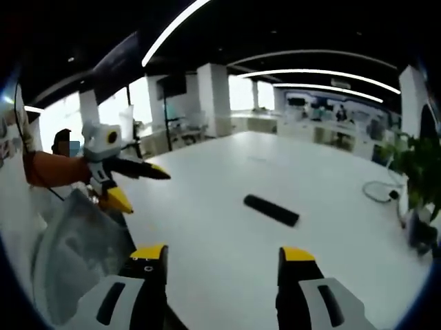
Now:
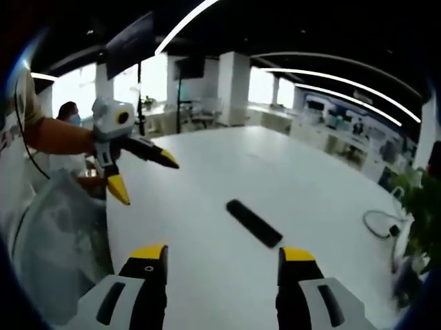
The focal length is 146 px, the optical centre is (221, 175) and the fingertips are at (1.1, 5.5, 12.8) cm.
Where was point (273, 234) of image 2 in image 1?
[291, 215]
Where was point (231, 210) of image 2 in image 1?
[249, 203]
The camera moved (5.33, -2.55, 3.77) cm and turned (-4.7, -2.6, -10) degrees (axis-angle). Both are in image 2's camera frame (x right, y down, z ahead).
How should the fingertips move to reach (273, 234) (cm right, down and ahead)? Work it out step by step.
In image 1: (291, 215)
Lens distortion: large, but it has little effect on this depth
Without the rotation = (291, 215) rotated by (4.7, 2.6, 10) degrees = (291, 215)
Shift in y = 215 - 234 = -19 px
Pixels from centre = 215 - 175 = 40 px
Depth = (focal length * move down - pixels from centre * move ahead) / shift = (146 * (-2.55) - 40 * 3.77) / (-19) = (-372.3 - 150.8) / (-19) = -523.1 / (-19) = 27.5 cm
Right of the camera ~ 11.0 cm
Down from the camera ~ 12.3 cm
Offset = (right, down, depth) - fingertips = (11.0, 12.3, 27.5) - (1.1, 5.5, 12.8) = (9.9, 6.8, 14.7) cm
Would closing now pinch that exact spot? no
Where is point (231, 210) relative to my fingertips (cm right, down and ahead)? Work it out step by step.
In image 1: (249, 203)
Lens distortion: small
Without the rotation = (249, 203) rotated by (4.7, 2.6, 10) degrees = (251, 196)
Shift in x = 251 - 231 = 20 px
Pixels from centre = 251 - 221 = 30 px
Depth = (focal length * move right - pixels from centre * move ahead) / shift = (146 * 5.33 - 30 * 3.77) / 20 = (778.18 - 113.1) / 20 = 665.08 / 20 = 33.3 cm
Right of the camera ~ 2.4 cm
Down from the camera ~ 8.2 cm
Offset = (right, down, depth) - fingertips = (2.4, 8.2, 33.3) - (1.1, 5.5, 12.8) = (1.3, 2.7, 20.5) cm
Would closing now pinch that exact spot? no
